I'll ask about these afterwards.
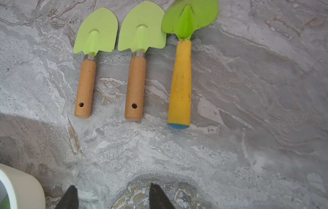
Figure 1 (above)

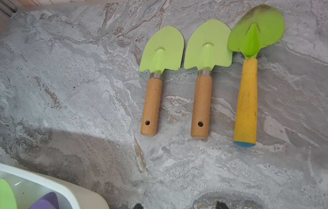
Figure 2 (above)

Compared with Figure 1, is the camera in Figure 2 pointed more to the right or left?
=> left
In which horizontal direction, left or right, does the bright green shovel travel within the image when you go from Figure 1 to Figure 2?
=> right
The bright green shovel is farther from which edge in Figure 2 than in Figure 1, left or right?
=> left
